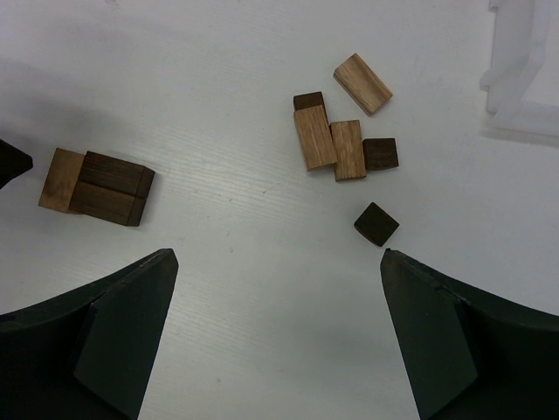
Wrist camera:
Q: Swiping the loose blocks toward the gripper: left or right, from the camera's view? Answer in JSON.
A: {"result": "left"}
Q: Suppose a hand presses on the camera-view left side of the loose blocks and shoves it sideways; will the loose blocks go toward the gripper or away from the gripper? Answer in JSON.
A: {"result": "away from the gripper"}
